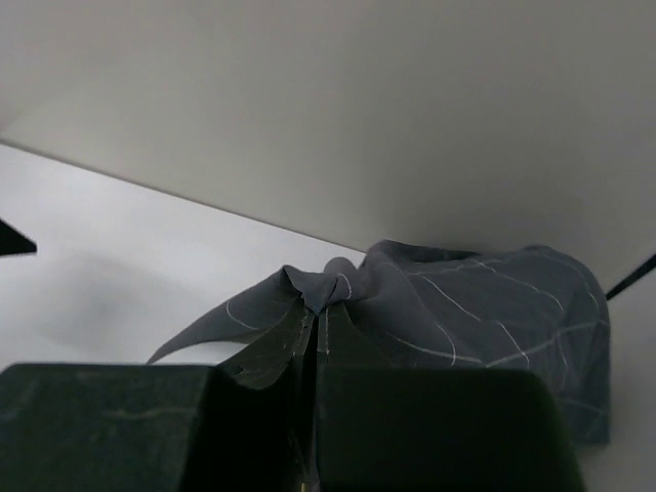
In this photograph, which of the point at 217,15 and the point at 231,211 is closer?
the point at 217,15

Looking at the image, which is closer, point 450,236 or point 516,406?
point 516,406

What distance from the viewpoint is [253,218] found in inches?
29.26

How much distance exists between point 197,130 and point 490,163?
1.387 feet

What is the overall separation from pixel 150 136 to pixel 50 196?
0.25 metres

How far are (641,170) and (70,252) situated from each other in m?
0.83

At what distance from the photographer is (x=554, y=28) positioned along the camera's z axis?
0.37m

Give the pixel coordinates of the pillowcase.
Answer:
(461, 303)

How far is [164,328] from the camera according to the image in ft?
2.00

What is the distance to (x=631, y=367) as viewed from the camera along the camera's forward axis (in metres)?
0.53

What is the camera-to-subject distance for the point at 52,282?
25.02 inches

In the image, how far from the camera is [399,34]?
0.41 m

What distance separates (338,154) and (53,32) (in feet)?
1.38

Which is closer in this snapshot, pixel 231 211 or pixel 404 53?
pixel 404 53

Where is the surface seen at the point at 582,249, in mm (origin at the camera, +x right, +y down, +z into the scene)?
(351, 9, 570)

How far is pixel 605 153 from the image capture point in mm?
451

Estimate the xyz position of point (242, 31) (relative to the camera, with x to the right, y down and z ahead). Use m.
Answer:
(-0.109, -0.244, 0.460)

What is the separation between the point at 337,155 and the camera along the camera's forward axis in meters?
0.56
